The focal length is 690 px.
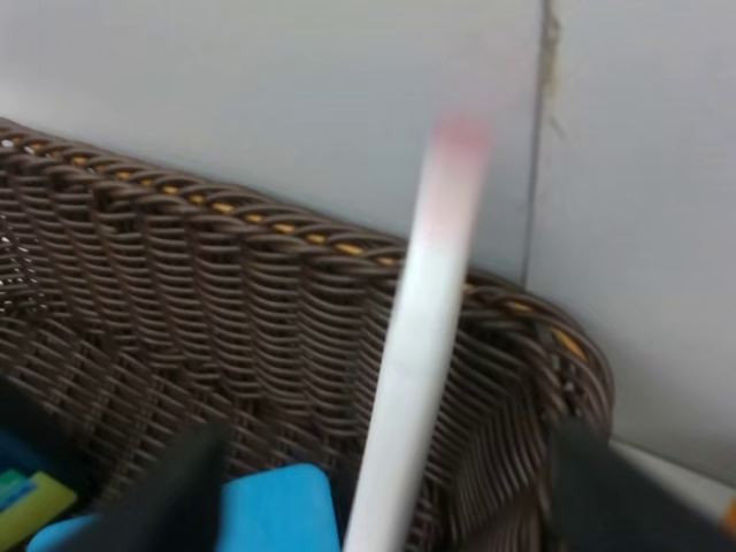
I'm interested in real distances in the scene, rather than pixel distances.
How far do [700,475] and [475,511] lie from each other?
99mm

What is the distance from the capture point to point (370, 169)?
217mm

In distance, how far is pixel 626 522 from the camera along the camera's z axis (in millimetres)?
86

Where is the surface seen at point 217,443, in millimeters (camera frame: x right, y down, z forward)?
(-23, 26, 109)

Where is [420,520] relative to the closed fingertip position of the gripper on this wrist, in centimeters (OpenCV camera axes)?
(1.6, 5.8, 13.9)

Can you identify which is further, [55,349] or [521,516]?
[55,349]

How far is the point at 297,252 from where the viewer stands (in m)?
0.221

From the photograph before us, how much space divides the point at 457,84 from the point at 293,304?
9.8 centimetres

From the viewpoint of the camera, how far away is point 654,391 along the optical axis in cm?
24.2

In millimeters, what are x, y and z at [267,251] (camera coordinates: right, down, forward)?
(-33, -10, 229)

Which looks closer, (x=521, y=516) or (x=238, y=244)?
(x=521, y=516)

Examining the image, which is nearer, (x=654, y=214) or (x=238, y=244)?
(x=654, y=214)

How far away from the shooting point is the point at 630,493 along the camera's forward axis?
9.1 centimetres

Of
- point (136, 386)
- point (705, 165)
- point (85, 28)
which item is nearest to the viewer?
point (705, 165)

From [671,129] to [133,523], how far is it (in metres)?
0.140

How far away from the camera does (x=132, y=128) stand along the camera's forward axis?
0.848 ft

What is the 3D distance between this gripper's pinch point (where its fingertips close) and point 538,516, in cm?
8.6

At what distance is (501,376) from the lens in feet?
0.706

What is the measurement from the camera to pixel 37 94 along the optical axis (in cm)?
26.9

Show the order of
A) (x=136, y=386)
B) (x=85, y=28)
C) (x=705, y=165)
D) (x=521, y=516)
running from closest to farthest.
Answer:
(x=705, y=165)
(x=521, y=516)
(x=85, y=28)
(x=136, y=386)

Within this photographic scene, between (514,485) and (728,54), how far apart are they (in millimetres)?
128

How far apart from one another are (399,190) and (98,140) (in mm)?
130

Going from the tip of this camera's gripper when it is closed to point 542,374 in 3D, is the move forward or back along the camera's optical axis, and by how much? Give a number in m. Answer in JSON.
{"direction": "forward", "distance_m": 0.081}

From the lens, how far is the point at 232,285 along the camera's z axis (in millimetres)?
249

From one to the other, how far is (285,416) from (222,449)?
0.173 m

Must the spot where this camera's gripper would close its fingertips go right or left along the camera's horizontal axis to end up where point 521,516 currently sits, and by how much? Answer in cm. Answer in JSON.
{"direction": "right", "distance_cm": 3.9}

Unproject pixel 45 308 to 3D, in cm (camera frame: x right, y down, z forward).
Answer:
(-14.8, 1.3, 32.3)
